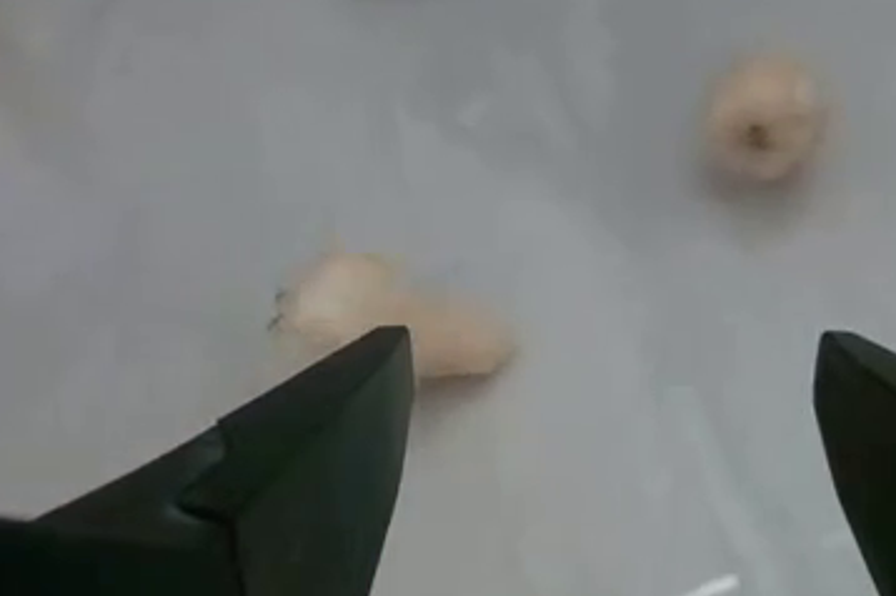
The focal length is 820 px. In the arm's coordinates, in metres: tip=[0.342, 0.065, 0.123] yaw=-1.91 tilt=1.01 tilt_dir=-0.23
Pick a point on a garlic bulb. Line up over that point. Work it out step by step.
Garlic bulb: at (767, 113)
Where the gripper would land: (663, 581)
Gap right in the picture ≈ 0.043 m
Gap up in the picture ≈ 0.129 m
Picture right, in the arm's axes = (cos(yaw), sin(yaw)) = (cos(-1.91), sin(-1.91)) = (-0.333, -0.943)
Picture up, in the arm's axes = (-sin(yaw), cos(yaw)) = (0.943, -0.333)
Move = gap right * picture right + gap up * picture up = 0.043 * (-0.333, -0.943) + 0.129 * (0.943, -0.333) = (0.107, -0.084) m
Goal = tip + move = (0.342, 0.065) + (0.107, -0.084) = (0.449, -0.019) m
Length of the move = sqrt(0.107^2 + (-0.084)^2) = 0.136 m
Lined up to begin with (within 0.02 m)? 0.136 >= 0.02, so no
